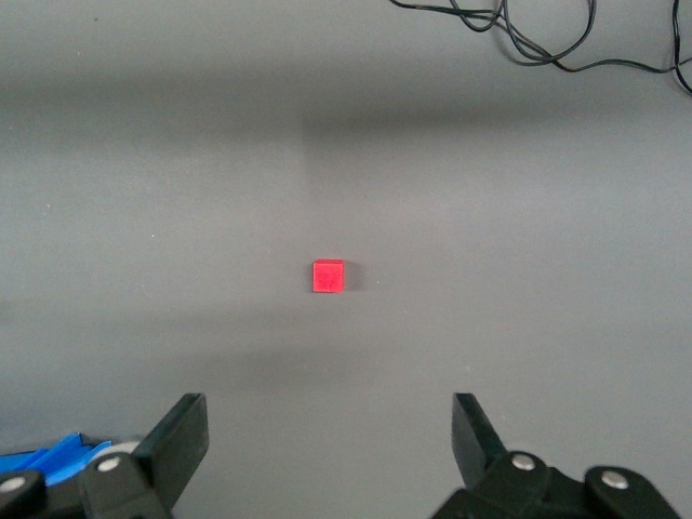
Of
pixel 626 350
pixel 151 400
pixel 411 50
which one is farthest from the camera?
pixel 151 400

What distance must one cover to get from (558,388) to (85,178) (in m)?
0.688

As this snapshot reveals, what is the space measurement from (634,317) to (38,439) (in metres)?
0.842

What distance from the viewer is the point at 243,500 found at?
23.50 inches

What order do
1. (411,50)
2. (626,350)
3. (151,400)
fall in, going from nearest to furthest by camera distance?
(411,50)
(626,350)
(151,400)

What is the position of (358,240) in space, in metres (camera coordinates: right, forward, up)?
(0.012, 0.543, 0.027)

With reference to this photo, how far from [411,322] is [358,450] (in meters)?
0.196

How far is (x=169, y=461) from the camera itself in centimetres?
12.2

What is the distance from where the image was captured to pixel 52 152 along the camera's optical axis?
0.546m

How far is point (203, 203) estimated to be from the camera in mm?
546

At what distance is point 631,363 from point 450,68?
45.0cm

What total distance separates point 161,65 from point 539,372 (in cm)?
63.2

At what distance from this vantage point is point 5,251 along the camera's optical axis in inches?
22.33

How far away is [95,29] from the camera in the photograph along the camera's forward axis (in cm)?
52.4

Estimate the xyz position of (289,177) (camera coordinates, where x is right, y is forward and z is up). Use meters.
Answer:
(-0.076, 0.537, 0.107)

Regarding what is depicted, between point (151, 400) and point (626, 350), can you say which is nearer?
point (626, 350)

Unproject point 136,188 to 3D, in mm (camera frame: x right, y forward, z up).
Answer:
(-279, 547, 95)

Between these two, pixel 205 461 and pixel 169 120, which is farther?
pixel 205 461

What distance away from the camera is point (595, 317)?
1.780 feet

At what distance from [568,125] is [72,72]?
0.631 meters

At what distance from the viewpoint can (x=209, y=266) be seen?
0.556 meters

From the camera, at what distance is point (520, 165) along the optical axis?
1.716ft
